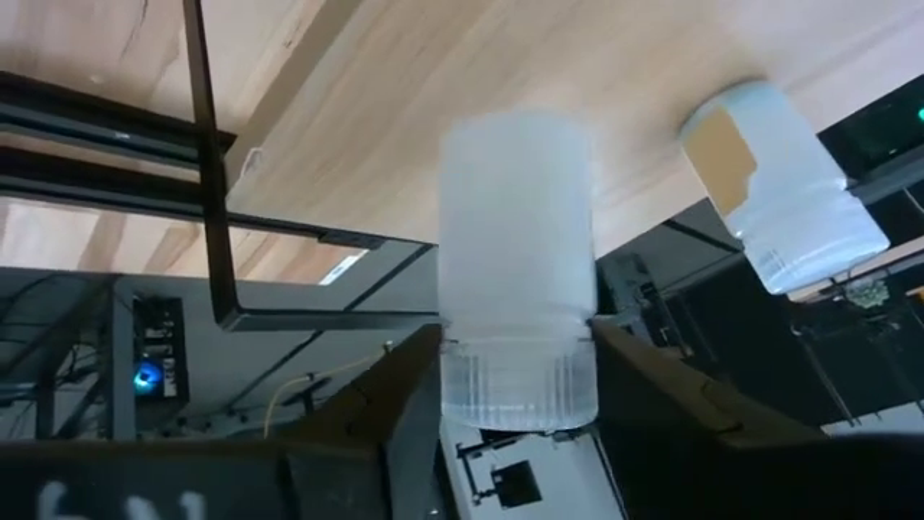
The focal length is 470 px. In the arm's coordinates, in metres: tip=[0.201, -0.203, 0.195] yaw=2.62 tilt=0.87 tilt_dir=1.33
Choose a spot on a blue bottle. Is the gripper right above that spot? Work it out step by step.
Blue bottle: at (519, 260)
Spot straight below the gripper: (438, 143)
Offset right in the picture ≈ 0.005 m
Offset up in the picture ≈ 0.017 m, after correcting for the viewing angle (in raw pixels, the point is below the landing spot)
Picture right, in the arm's axes = (cos(yaw), sin(yaw)) = (cos(2.62), sin(2.62)) = (-0.867, 0.498)
Picture up, in the arm's axes = (-sin(yaw), cos(yaw)) = (-0.498, -0.867)
Move = offset right · picture right + offset up · picture up = 0.005 · (-0.867, 0.498) + 0.017 · (-0.498, -0.867) = (-0.013, -0.012) m
Goal = tip + move = (0.201, -0.203) + (-0.013, -0.012) = (0.188, -0.215) m
Length of the move = √((-0.013)² + (-0.012)²) = 0.018 m
Lined up (within 0.02 m)? 0.018 < 0.02, so yes
